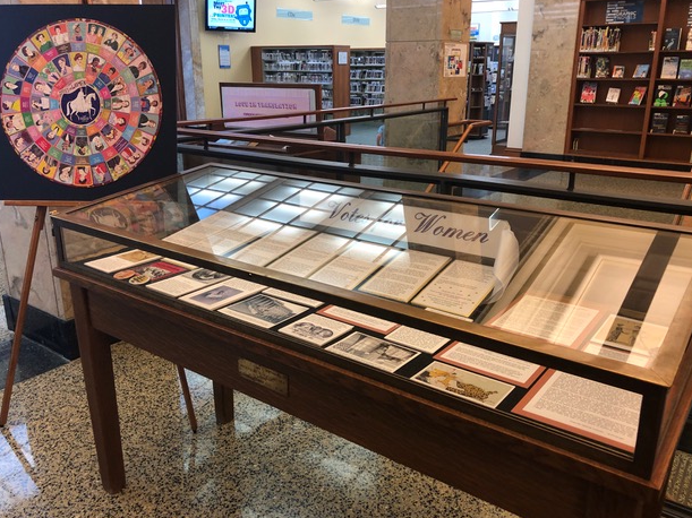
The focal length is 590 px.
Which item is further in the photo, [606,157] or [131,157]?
[606,157]

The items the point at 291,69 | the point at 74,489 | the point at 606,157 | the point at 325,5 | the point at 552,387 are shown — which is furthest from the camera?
the point at 325,5

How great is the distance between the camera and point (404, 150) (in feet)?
7.83

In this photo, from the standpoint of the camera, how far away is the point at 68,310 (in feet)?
9.77

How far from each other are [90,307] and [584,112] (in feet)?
27.1

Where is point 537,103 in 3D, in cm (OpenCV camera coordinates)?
(277, -225, 856)

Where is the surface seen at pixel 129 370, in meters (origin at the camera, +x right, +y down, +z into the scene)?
(-1.05, 0.54, 2.88)

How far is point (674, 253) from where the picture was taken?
4.08 feet

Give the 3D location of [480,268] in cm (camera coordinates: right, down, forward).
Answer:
(31, 2, 136)

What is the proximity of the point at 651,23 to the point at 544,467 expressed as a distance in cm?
826

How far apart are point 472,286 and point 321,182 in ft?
2.77

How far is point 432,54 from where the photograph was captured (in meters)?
6.31

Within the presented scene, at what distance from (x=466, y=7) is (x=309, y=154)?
138 inches

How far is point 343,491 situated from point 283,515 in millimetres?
229

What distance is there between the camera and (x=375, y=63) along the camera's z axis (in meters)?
14.9

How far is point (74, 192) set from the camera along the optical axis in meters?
2.22

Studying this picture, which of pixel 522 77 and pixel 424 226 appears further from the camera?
pixel 522 77

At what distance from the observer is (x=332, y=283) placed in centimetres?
128

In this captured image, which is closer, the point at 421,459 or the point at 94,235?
the point at 421,459

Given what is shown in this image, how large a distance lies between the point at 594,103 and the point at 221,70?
293 inches

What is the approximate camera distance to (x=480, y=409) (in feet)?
3.45

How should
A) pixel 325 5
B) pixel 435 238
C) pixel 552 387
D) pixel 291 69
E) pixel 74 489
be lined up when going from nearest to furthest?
pixel 552 387
pixel 435 238
pixel 74 489
pixel 291 69
pixel 325 5

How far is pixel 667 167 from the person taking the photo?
801 centimetres
